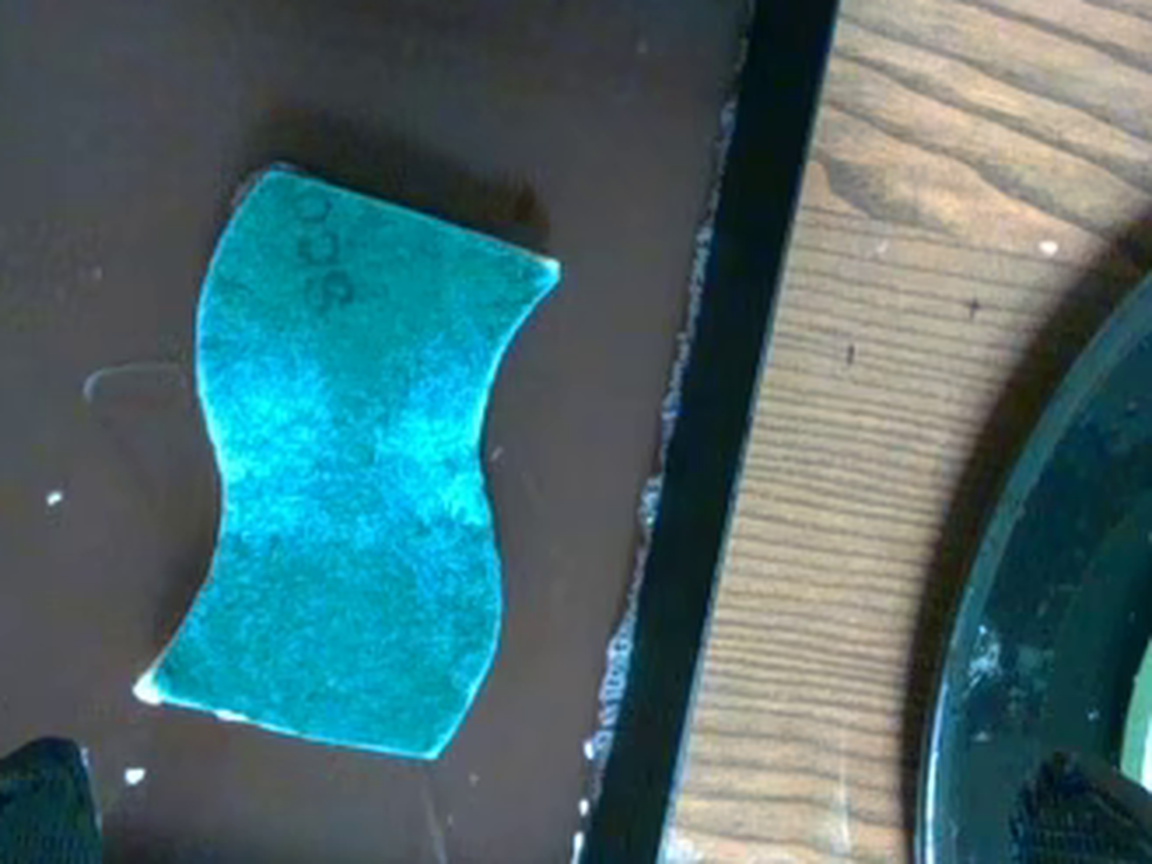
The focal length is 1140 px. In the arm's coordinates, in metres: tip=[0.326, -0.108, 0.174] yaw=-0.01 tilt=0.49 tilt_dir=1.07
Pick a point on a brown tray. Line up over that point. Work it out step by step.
Brown tray: at (477, 124)
Spot straight below the gripper: (375, 533)
Gap right in the image ≈ 0.025 m
Gap up in the image ≈ 0.095 m
Image right, in the arm's axes = (cos(yaw), sin(yaw)) = (cos(-0.01), sin(-0.01)) = (1.000, -0.010)
Image up, in the arm's axes = (-sin(yaw), cos(yaw)) = (0.010, 1.000)
Move = gap right × image right + gap up × image up = 0.025 × (1.000, -0.010) + 0.095 × (0.010, 1.000) = (0.026, 0.095) m
New position = tip + move = (0.326, -0.108) + (0.026, 0.095) = (0.352, -0.013) m
Length of the move = √(0.026² + 0.095²) = 0.098 m
Lined up before moving (within 0.02 m)? 0.098 ≥ 0.02, so no
